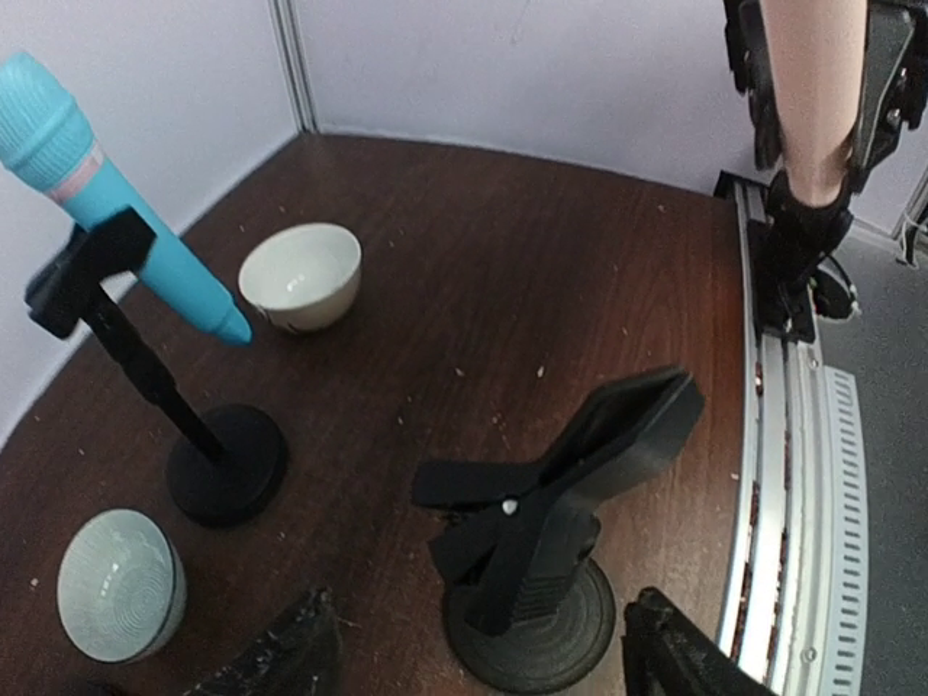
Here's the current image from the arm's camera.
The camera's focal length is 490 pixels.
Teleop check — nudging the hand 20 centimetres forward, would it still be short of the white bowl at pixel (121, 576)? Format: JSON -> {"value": false}
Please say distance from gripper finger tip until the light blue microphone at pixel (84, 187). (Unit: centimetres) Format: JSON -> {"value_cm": 24}
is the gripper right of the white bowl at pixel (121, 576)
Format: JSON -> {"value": true}
